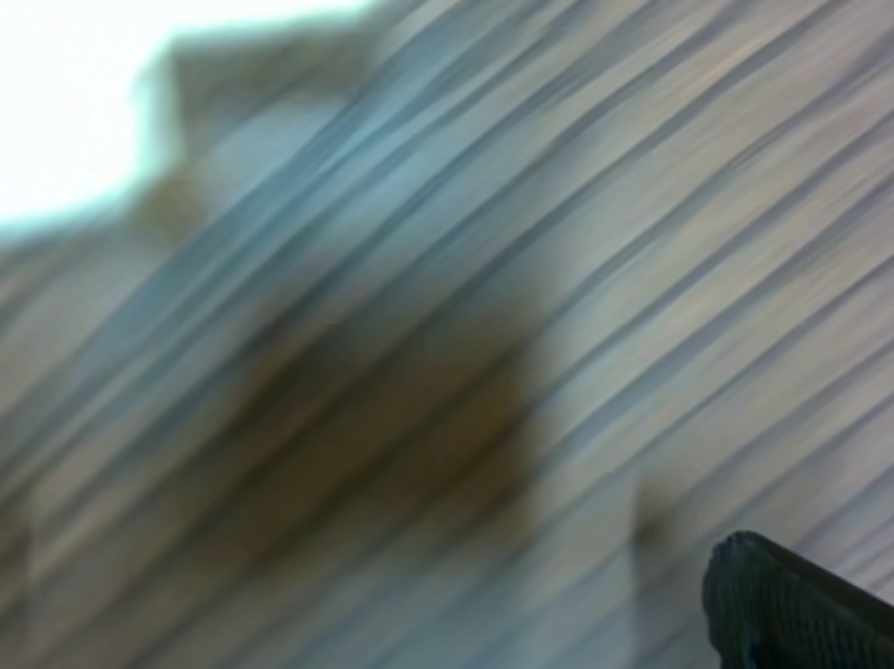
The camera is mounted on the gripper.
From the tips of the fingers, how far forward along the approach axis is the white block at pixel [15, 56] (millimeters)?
52

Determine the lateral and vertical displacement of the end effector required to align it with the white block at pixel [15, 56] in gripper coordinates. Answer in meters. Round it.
0.05 left; 0.06 up

